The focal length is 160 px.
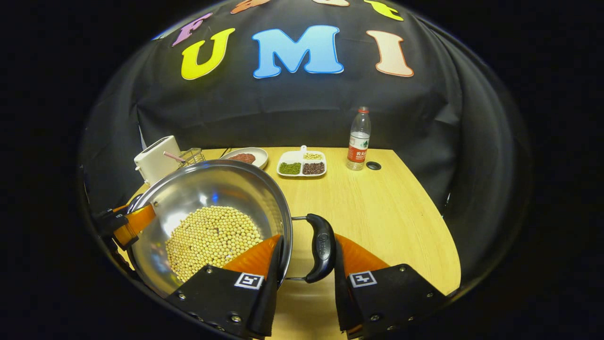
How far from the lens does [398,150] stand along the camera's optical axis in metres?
0.58

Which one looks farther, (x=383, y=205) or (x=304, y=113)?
(x=304, y=113)

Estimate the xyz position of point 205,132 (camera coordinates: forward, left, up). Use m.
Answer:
(0.638, 0.507, 0.240)

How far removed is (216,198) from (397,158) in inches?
24.43

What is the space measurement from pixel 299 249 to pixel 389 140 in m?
0.59

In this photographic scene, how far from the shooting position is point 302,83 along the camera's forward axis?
487 mm

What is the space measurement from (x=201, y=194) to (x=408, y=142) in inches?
29.81

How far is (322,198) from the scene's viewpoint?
0.38 meters

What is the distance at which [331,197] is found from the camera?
1.245ft

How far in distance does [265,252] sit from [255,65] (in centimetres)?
68.4

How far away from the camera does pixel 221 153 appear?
63.6 centimetres

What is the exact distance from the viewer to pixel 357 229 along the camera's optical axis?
286 millimetres

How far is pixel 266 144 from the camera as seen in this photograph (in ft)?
2.17

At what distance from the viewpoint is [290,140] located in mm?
638

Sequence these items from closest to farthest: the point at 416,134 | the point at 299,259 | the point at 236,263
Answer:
the point at 236,263 < the point at 299,259 < the point at 416,134

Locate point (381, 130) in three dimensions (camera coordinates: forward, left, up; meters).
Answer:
(0.545, -0.329, 0.206)

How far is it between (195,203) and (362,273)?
27.3cm

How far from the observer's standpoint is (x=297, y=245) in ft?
0.87

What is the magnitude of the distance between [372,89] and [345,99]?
0.395 feet

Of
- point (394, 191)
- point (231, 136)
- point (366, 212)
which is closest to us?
point (366, 212)

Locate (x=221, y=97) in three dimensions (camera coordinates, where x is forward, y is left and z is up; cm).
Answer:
(52.7, 36.7, 38.9)

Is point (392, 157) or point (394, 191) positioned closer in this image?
point (394, 191)

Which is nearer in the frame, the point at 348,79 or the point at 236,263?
the point at 236,263
